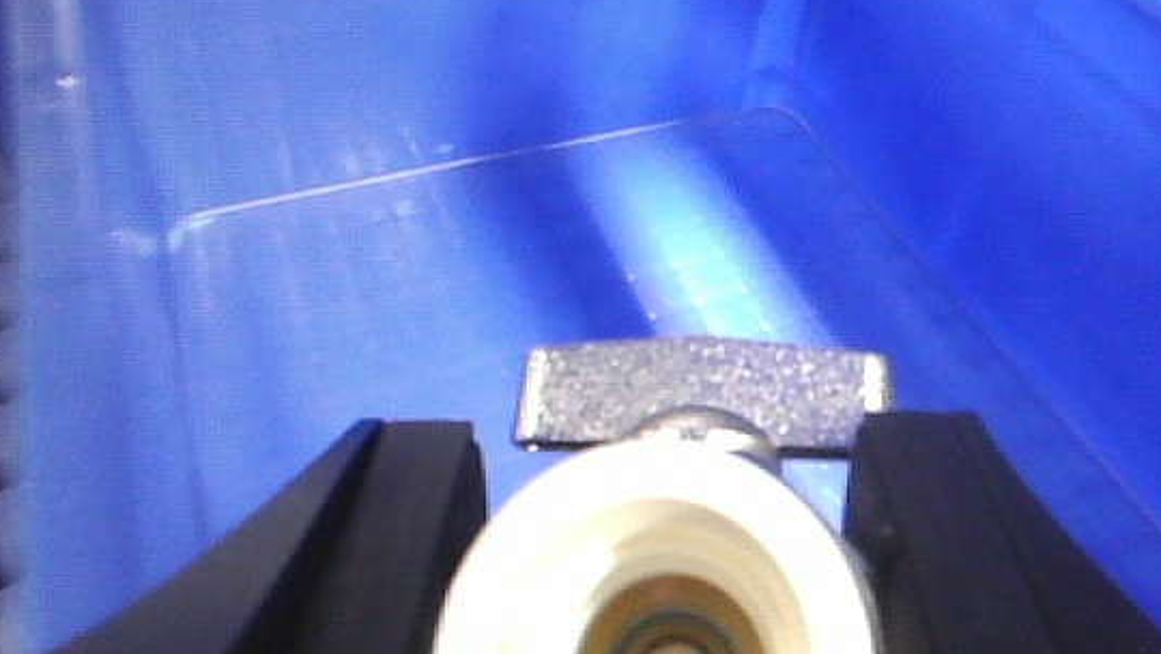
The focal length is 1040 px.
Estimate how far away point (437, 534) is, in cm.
9.1
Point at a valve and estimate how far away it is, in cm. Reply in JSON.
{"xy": [656, 644], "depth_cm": 9.8}
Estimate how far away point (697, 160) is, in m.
0.500
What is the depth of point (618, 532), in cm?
10.0
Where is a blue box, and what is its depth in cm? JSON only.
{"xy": [996, 78], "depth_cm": 40.4}
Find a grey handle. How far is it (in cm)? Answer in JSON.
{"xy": [699, 396], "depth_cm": 11.0}
